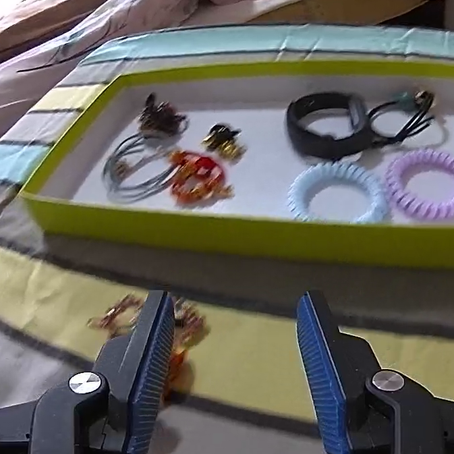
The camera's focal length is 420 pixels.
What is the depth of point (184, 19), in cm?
80.1
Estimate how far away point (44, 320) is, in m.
0.205
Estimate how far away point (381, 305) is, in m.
0.177
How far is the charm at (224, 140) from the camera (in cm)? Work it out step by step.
Real size ≈ 2.6 cm
Endpoints: (208, 133), (245, 150)
Size in pixels = √((245 - 208)² + (150 - 133)²) = 41 px
Distance = focal length × real size / size in pixels = 420 × 2.6 / 41 = 26.6 cm
